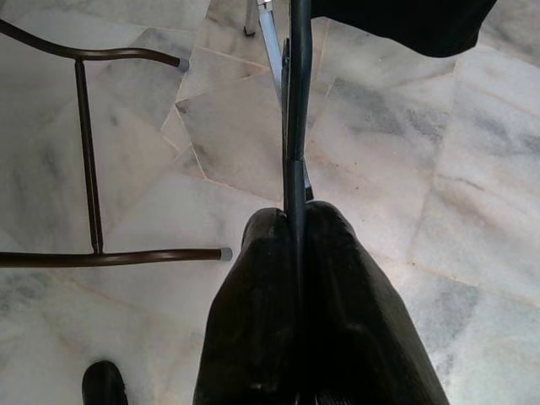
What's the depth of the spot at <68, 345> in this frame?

Maybe 65.0 cm.

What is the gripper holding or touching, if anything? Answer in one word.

Bar

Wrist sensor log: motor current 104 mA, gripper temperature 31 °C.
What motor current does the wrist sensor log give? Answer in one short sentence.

The motor current is 104 mA.

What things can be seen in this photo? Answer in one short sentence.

There are brown metal legs, a dark upright bar, a black gripper, a dark cloth-like shape and a stone-look tiled floor.

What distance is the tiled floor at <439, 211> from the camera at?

About 68.9 cm.

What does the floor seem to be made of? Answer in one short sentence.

The floor seems to be made of marble or marble-look tiles.

